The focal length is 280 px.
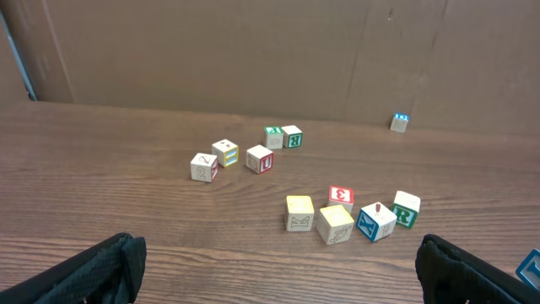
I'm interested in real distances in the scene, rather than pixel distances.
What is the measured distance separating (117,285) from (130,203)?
0.300 meters

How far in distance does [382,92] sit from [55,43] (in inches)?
29.15

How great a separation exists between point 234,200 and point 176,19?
0.413 metres

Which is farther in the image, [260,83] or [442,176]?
[260,83]

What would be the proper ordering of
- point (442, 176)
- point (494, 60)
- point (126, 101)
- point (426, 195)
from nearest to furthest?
point (426, 195) < point (442, 176) < point (494, 60) < point (126, 101)

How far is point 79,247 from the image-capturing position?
0.287m

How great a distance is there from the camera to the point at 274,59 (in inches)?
22.75

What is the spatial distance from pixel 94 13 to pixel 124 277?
0.672m

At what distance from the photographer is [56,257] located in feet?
0.903

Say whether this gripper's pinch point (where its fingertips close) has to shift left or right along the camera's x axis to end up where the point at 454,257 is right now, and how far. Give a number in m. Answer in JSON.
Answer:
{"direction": "right", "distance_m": 0.052}

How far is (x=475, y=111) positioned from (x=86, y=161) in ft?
2.542

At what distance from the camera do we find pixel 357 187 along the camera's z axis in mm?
415

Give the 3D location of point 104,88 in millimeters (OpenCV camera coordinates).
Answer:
(-400, -155, 652)

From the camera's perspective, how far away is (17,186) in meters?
0.365

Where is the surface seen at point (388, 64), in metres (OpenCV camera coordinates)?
(0.244, -0.184, 0.566)

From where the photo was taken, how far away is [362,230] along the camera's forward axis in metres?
0.331

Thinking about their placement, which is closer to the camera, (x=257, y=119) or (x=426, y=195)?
(x=426, y=195)

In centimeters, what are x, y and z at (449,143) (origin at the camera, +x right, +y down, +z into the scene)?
(37.1, -1.9, 56.6)

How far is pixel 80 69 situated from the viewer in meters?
0.636

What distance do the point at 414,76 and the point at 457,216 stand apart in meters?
0.325

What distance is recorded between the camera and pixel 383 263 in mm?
298

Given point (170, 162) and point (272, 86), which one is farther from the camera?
point (272, 86)

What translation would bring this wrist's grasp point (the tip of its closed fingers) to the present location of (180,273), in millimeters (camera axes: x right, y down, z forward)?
(-88, 85, 175)

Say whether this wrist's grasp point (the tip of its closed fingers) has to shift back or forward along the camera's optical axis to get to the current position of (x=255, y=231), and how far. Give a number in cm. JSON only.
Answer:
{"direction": "forward", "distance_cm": 22.8}

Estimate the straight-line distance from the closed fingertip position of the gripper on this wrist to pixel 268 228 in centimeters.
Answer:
24.2

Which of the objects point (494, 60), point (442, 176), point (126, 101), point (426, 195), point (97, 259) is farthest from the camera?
point (126, 101)

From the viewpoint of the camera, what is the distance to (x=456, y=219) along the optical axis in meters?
0.365
